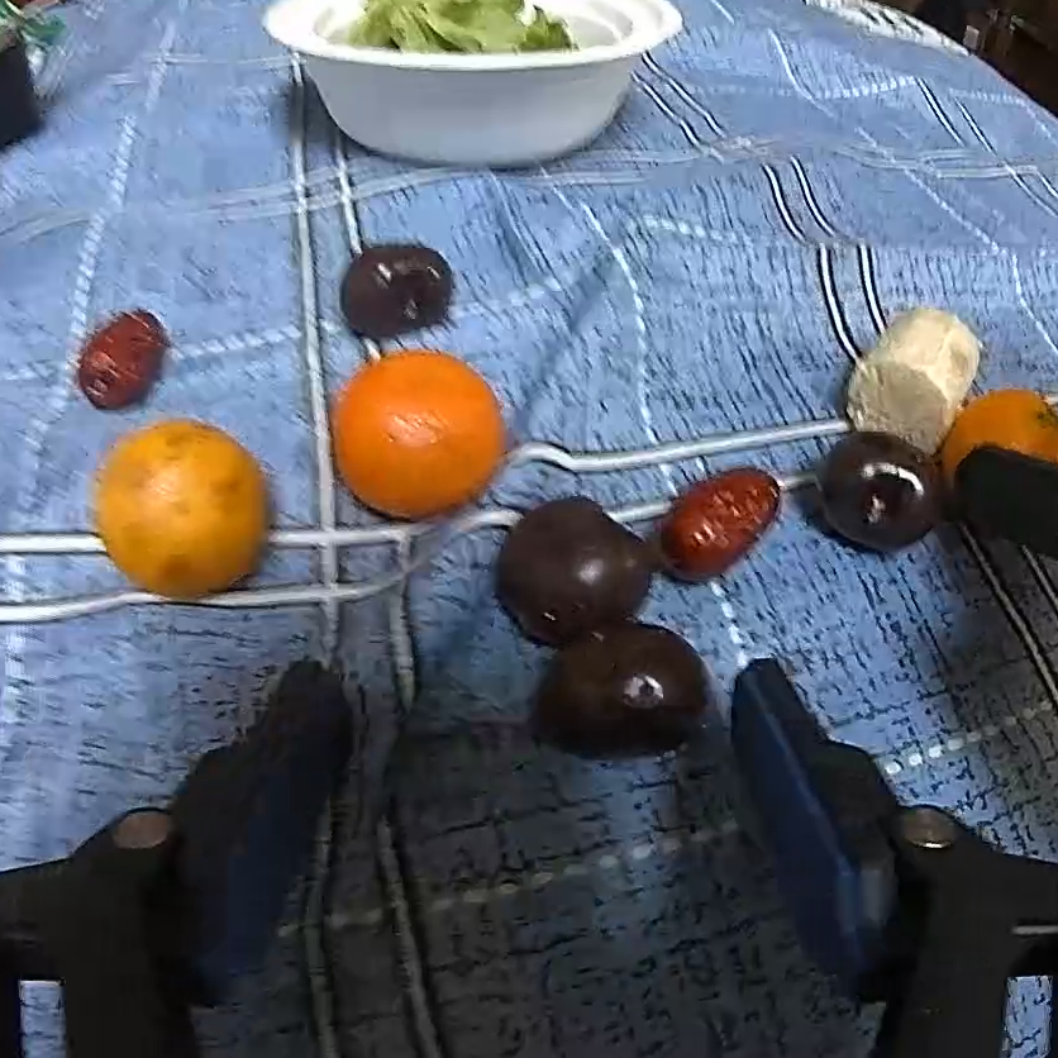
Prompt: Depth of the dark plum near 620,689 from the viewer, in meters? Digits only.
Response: 0.117

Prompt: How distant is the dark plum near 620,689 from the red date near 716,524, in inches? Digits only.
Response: 1.7

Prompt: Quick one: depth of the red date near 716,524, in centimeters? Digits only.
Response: 14.6

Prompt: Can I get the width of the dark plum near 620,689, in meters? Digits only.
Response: 0.028

